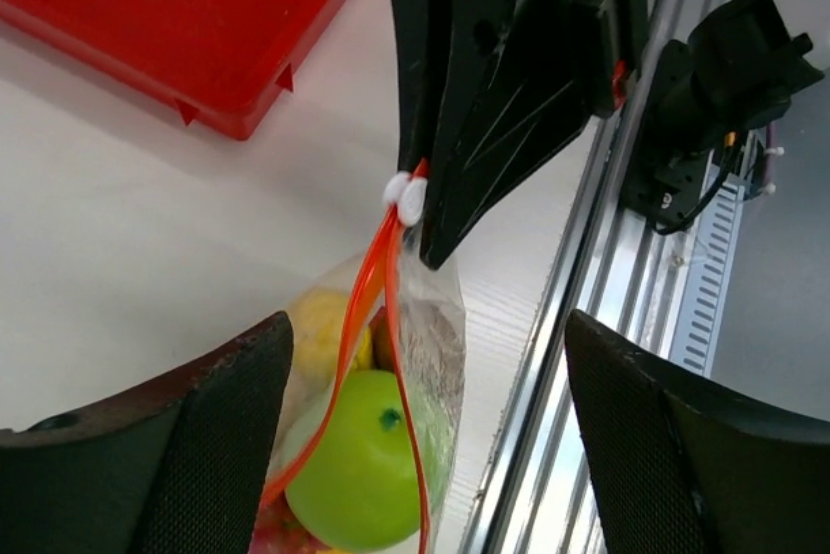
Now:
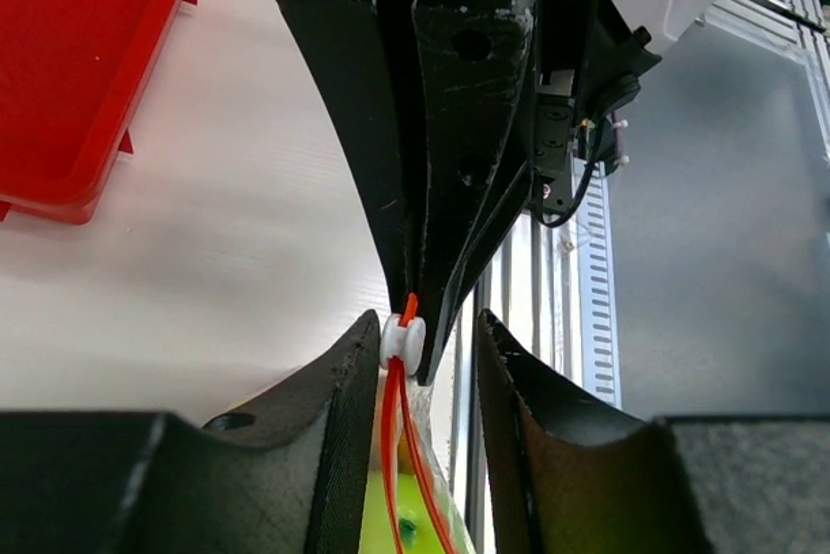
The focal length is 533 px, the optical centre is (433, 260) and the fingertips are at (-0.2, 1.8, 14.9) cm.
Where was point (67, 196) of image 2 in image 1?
[232, 106]
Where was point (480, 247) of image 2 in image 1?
[518, 158]
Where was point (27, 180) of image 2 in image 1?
[207, 89]
